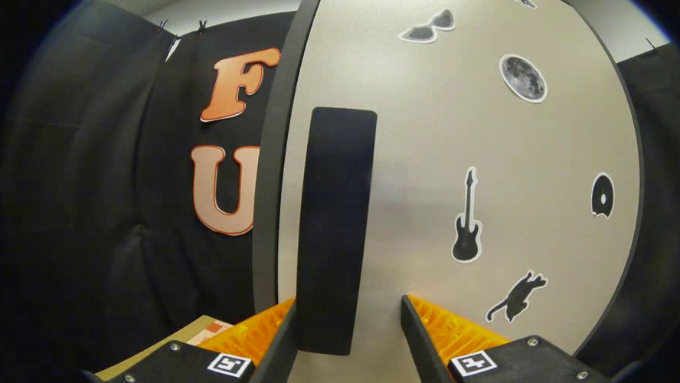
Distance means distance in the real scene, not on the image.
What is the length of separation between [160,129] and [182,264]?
1.965ft

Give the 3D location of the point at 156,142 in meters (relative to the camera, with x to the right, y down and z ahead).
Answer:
(-0.714, -0.218, 0.767)

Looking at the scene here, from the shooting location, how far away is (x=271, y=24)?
72.4 centimetres

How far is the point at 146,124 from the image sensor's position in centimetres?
76.4

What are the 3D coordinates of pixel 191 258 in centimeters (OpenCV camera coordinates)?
(-55.0, 27.8, 78.1)

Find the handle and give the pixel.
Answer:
[337,229]

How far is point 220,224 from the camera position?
2.494 feet

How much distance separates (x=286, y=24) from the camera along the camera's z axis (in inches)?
28.24

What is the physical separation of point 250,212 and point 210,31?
91.2 centimetres

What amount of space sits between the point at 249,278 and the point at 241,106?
2.123 feet

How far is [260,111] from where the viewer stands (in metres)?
0.730

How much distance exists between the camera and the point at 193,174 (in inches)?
30.23

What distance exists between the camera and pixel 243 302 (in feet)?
2.492

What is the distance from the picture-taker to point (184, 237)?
780mm

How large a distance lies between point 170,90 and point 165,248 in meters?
0.712

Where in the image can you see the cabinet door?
(469, 163)
